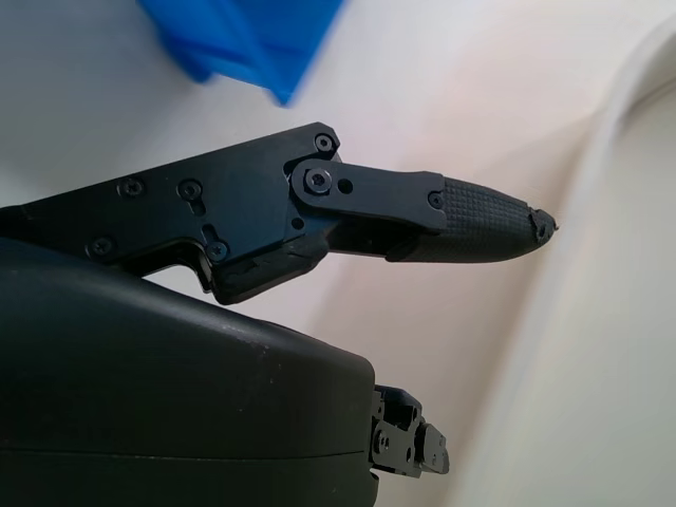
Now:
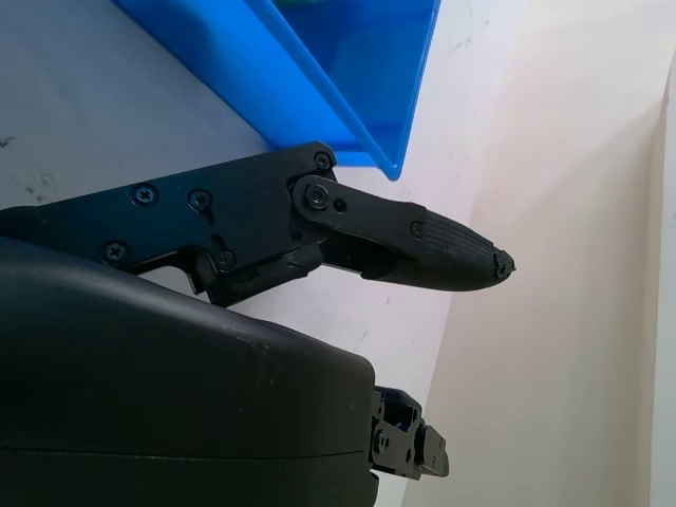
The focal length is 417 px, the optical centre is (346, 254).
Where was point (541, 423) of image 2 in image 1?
[387, 370]
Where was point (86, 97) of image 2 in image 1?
out of view
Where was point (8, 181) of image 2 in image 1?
out of view
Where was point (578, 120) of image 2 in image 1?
[500, 111]
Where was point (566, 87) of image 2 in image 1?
[500, 75]
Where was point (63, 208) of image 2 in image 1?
on the gripper
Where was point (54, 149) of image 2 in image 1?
out of view
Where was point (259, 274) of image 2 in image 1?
on the gripper
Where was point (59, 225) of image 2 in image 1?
on the gripper
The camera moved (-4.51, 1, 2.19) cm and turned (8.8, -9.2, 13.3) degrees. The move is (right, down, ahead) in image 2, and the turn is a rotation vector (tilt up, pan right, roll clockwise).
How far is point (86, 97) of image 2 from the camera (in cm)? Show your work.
Same point in image 1: out of view, so can't triangulate
Depth ≈ 16.2 cm
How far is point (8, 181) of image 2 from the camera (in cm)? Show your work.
Same point in image 1: out of view, so can't triangulate
Depth ≈ 14.7 cm
